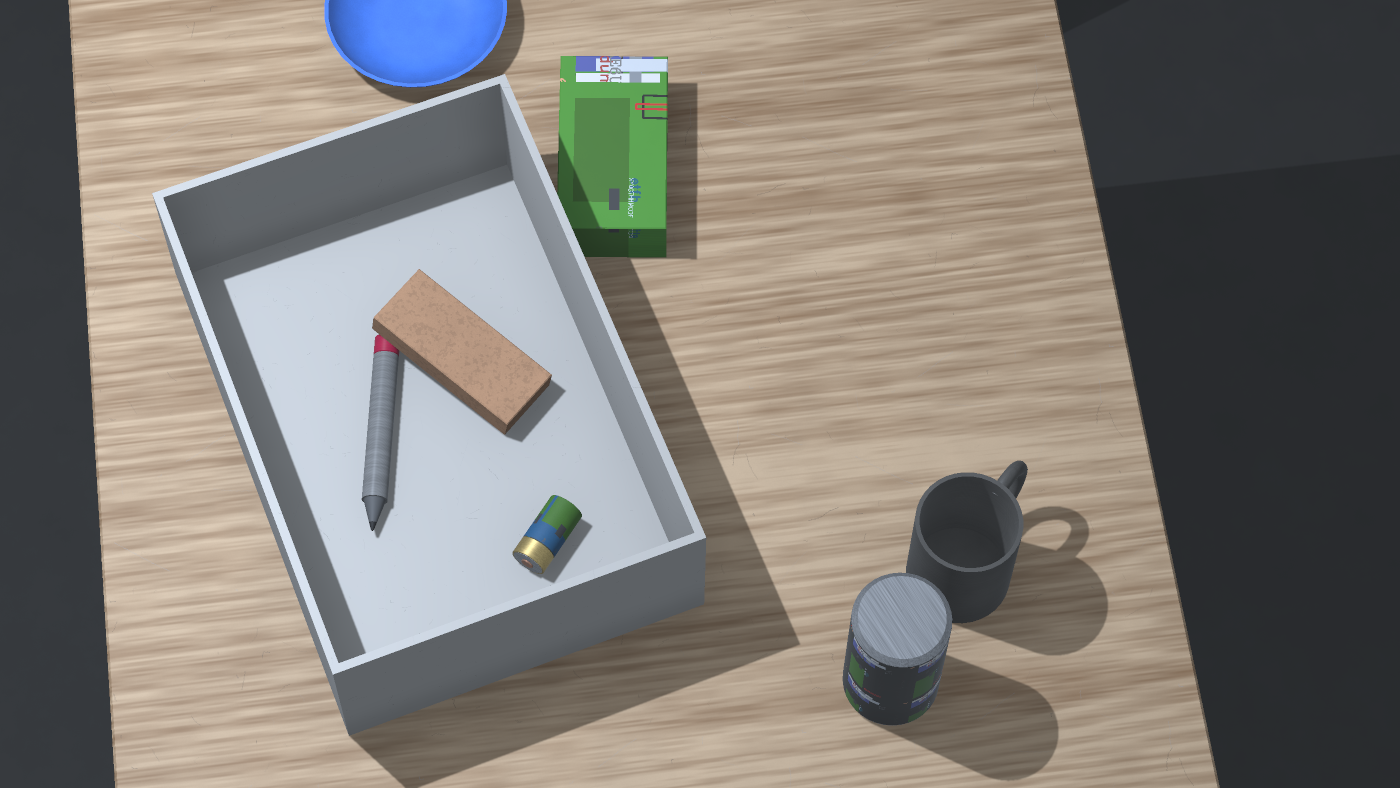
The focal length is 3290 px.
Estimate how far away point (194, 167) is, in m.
2.417
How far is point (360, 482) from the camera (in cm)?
230.8
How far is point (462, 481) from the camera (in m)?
2.309
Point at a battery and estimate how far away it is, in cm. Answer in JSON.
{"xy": [547, 534], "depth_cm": 226.5}
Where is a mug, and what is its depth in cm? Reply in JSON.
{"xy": [969, 539], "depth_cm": 229.3}
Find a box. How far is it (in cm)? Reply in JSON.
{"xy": [461, 351], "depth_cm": 231.7}
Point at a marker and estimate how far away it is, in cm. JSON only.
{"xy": [380, 428], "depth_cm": 230.6}
